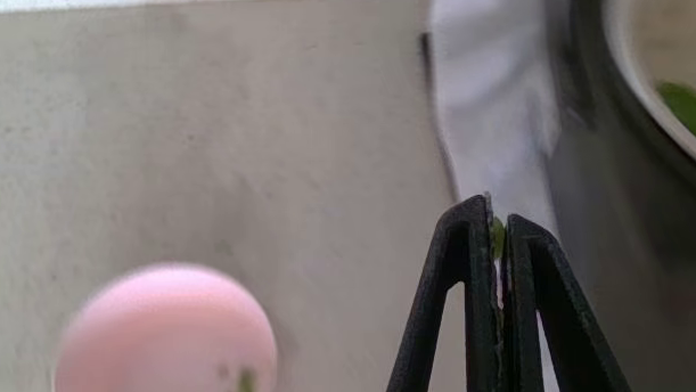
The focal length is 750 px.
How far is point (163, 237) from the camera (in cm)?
49.6
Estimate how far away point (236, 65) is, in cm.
58.7
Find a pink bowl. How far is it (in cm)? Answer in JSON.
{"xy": [165, 358], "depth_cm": 44.3}
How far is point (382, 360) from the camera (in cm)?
46.2
